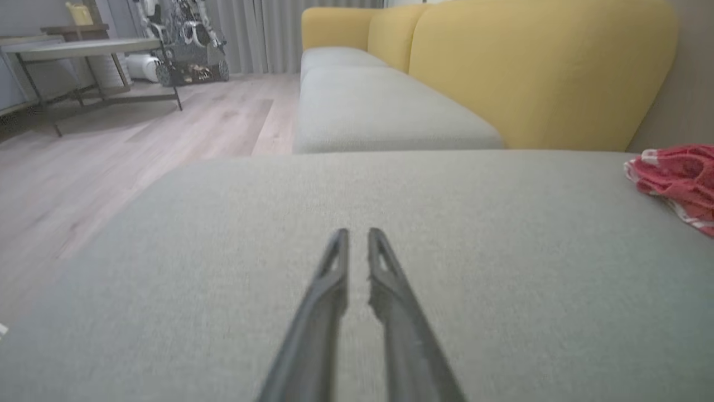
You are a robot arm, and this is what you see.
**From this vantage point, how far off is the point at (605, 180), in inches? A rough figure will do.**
about 16 in

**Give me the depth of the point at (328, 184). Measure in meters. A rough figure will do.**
about 0.38 m

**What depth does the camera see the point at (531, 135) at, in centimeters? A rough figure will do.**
about 70 cm

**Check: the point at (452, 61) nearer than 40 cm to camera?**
no

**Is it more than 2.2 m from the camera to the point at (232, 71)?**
yes

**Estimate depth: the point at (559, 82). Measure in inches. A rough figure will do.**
about 24 in

